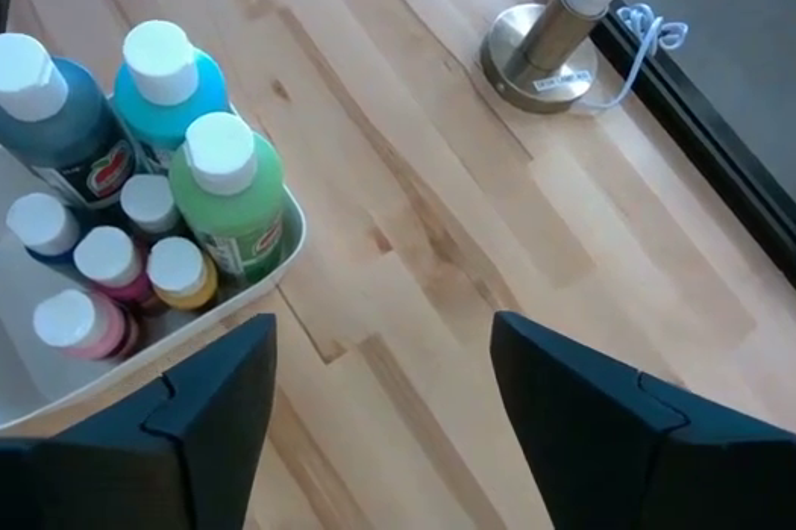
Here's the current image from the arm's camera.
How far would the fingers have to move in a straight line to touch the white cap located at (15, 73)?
18.2 cm.
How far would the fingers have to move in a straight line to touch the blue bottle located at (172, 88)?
15.5 cm.
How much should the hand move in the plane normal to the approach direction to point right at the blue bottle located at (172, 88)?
Left by 8.5 cm; up by 4.8 cm.
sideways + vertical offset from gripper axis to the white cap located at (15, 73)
Left by 13.9 cm; up by 5.4 cm.
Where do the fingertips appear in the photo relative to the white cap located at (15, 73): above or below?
Below.
